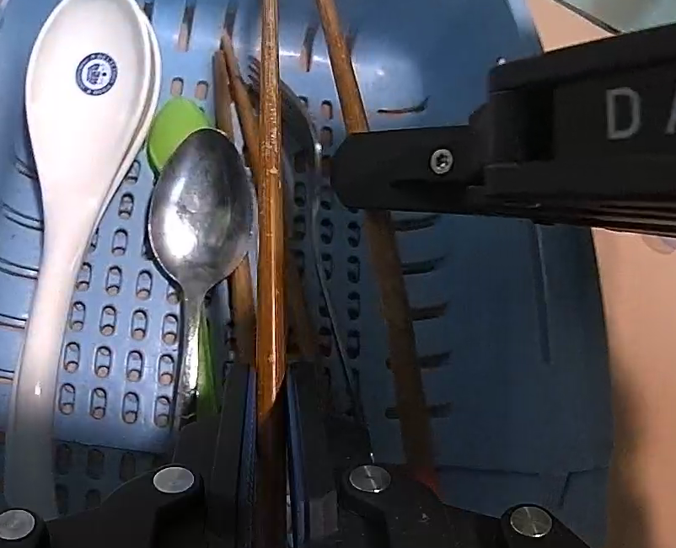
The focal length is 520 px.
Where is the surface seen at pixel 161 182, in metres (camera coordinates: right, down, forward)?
(-0.055, -0.028, 0.153)

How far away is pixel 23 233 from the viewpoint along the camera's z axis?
14.7 centimetres

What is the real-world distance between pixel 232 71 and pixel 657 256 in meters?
0.212

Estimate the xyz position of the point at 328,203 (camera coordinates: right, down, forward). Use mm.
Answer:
(-4, -27, 194)

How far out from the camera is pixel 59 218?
13.8 cm

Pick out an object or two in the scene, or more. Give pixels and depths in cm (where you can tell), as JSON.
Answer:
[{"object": "green utensil", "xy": [177, 124]}, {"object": "metal spoon", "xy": [201, 210], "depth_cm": 15.3}, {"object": "white ceramic spoon", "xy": [85, 124], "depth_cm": 14.5}]

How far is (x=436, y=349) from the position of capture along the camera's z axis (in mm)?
180

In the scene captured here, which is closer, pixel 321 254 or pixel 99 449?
pixel 99 449

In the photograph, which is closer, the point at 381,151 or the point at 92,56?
the point at 381,151

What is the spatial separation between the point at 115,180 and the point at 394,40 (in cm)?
13.5

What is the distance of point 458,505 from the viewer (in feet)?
0.509

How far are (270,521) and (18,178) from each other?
13.2 cm

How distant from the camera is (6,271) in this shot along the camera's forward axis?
0.460 ft

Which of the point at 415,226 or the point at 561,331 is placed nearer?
the point at 561,331

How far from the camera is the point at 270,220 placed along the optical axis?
0.129 metres

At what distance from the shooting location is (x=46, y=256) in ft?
0.437

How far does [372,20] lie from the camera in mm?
204

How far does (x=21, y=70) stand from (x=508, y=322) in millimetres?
173
